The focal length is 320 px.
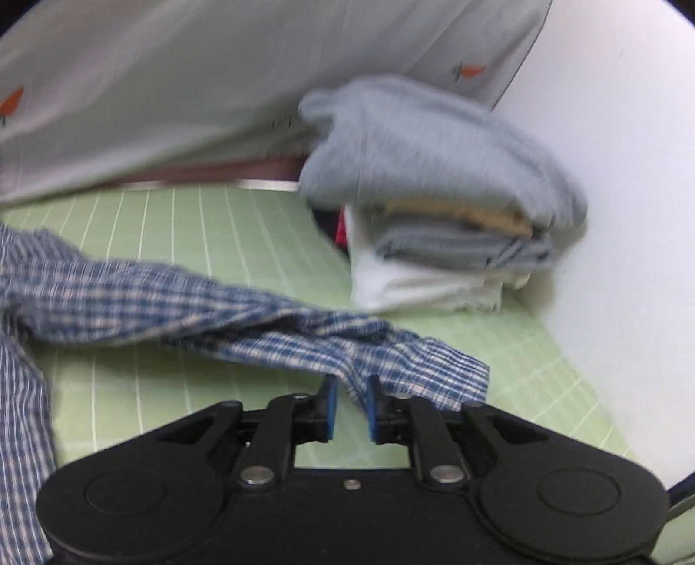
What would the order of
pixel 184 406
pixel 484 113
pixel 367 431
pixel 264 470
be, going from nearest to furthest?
pixel 264 470
pixel 184 406
pixel 367 431
pixel 484 113

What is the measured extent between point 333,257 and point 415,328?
0.131m

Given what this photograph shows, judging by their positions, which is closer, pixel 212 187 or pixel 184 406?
pixel 184 406

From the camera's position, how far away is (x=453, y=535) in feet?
0.131

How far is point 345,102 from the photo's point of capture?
26.7 centimetres

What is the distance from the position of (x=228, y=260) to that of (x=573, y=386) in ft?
1.468

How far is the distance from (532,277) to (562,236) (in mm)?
84

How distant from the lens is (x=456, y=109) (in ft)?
0.995

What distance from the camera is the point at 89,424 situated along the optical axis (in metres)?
0.160

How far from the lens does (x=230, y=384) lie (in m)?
0.228

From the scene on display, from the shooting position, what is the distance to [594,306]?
0.362 m

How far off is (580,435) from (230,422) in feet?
1.237

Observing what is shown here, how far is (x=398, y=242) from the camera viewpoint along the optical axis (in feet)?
0.959

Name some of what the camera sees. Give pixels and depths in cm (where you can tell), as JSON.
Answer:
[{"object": "mat", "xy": [226, 235], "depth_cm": 36.0}, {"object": "white wall", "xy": [630, 174]}]

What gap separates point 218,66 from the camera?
0.289 m

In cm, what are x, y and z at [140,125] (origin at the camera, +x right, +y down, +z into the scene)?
(-27.2, -22.4, 29.9)

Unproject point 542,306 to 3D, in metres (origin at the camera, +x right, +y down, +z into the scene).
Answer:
(0.288, 0.007, 0.440)

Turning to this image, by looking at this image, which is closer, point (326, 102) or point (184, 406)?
point (184, 406)
